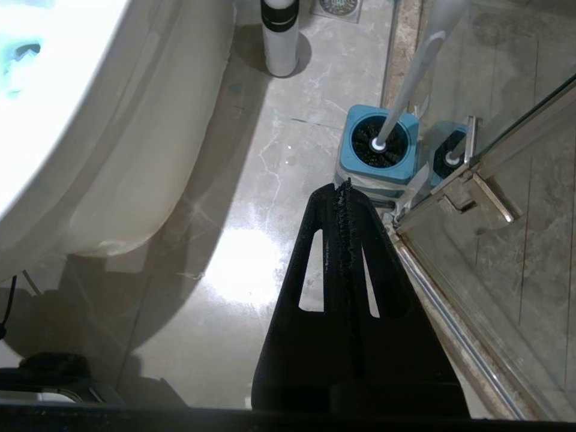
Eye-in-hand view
Q: Please give distance of the point at (170, 24) from the point at (516, 181). I need it in cm. Just the number.
A: 35.8
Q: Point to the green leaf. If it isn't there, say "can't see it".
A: can't see it
Q: Quick one: depth of the point at (0, 328)? I need it in cm. Just the number.
A: 53.0
Q: Find the brush holder and give the pixel. If it isn't there, say "can't see it".
A: (378, 147)
